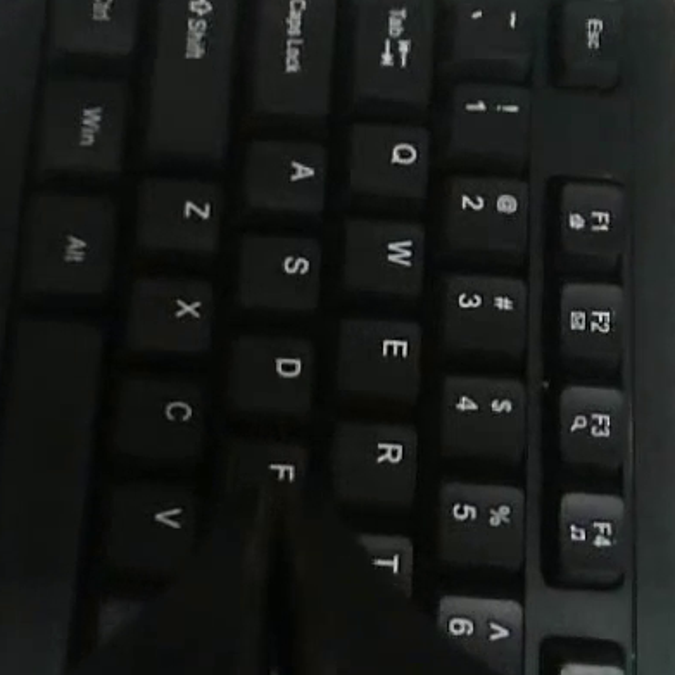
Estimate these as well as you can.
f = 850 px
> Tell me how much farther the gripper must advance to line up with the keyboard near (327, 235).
About 55 millimetres.
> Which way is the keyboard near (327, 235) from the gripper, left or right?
Right, judging by the image.
